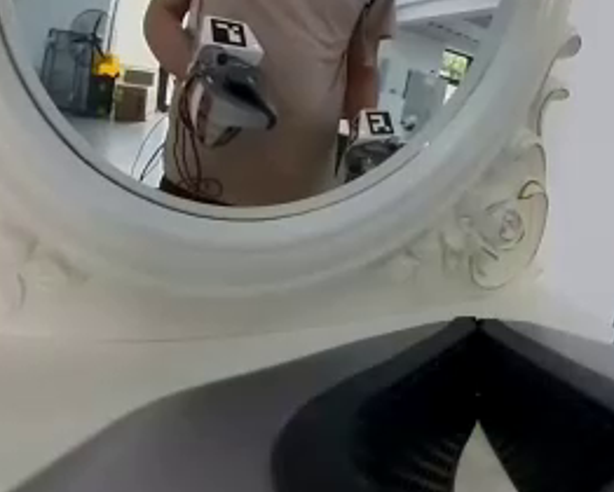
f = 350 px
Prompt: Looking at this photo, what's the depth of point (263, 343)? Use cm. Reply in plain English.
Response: It's 32.0 centimetres away.

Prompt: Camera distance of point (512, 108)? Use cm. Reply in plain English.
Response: I'd estimate 26.7 centimetres.

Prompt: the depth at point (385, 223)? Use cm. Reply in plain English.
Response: About 28.8 centimetres.

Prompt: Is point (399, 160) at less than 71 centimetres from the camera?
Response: yes

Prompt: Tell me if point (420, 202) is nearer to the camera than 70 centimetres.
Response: yes

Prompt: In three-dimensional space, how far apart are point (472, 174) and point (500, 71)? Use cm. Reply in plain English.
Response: It comes to 10.5 centimetres.

